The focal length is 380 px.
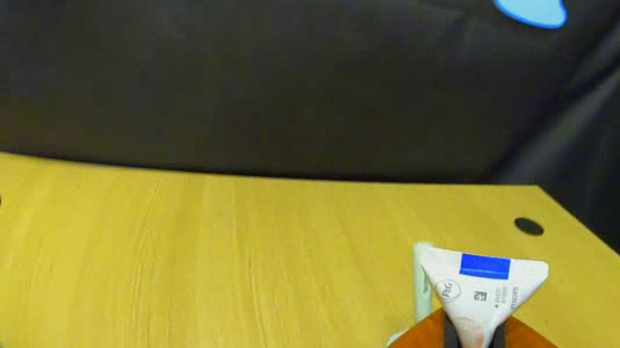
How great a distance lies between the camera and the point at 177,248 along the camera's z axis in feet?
1.229

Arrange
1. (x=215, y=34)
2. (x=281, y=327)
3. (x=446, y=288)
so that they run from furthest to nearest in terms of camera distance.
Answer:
(x=215, y=34) → (x=281, y=327) → (x=446, y=288)

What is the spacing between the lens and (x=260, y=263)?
378 mm

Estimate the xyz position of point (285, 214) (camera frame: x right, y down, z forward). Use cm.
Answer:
(-3.3, 5.4, 45.8)

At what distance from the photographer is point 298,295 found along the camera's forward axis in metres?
0.346

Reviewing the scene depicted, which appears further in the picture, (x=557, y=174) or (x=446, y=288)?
(x=557, y=174)

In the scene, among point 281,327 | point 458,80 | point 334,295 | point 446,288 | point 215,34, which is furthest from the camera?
point 458,80

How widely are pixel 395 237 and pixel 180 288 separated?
259mm

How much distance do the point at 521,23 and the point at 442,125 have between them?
8.96 inches

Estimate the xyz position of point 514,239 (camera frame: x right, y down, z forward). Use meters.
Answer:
(0.268, 0.106, 0.437)

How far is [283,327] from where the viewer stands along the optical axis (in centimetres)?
30.4

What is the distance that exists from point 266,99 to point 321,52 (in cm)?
9.5

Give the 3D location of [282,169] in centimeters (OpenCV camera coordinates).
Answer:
(-4.0, -0.6, 54.1)

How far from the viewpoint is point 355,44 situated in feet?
1.484

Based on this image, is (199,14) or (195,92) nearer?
(199,14)

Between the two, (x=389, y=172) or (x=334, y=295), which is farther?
(x=389, y=172)

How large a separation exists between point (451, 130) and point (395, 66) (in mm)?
157

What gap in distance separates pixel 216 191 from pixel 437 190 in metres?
0.326

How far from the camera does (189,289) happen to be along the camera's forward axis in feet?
1.076

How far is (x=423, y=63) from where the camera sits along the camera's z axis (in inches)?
19.01

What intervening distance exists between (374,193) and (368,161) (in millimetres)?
64

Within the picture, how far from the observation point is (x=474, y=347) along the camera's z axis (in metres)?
0.106

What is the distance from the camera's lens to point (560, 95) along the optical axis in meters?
0.555
